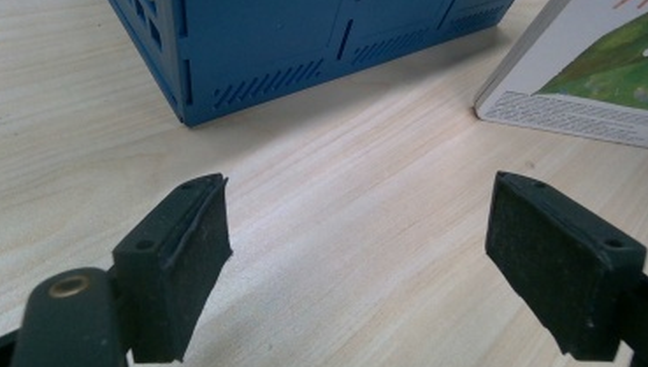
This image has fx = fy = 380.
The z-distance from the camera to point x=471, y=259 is 176 mm.
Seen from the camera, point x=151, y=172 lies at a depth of 160 mm.
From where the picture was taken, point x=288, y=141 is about 186 mm away.
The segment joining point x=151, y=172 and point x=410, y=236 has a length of 117 mm.
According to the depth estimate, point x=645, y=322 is 63 mm from the camera.
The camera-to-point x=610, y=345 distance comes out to 70 mm.
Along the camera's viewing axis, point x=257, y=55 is 163 mm out.
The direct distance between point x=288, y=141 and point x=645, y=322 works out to 148 mm.
